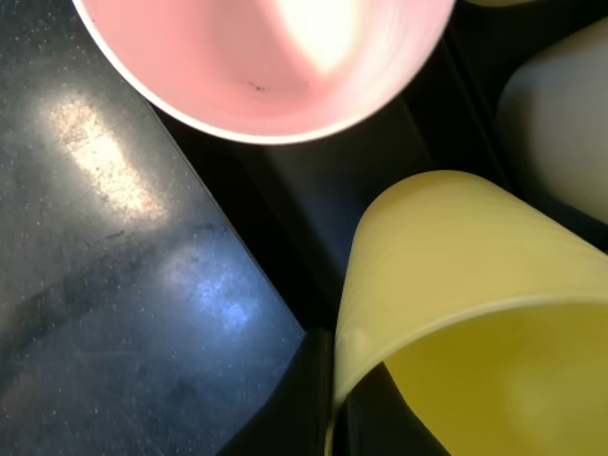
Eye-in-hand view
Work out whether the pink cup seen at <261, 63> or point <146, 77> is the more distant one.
the pink cup seen at <261, 63>
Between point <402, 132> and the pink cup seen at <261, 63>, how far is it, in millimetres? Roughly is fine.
65 mm
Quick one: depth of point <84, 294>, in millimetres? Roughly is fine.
177 mm
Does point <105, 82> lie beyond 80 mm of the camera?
yep
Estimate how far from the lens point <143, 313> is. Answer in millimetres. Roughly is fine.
182 mm
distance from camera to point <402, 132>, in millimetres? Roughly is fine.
174 mm
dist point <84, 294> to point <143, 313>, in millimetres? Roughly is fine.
26 mm
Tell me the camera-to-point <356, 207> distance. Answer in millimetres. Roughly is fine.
180 mm
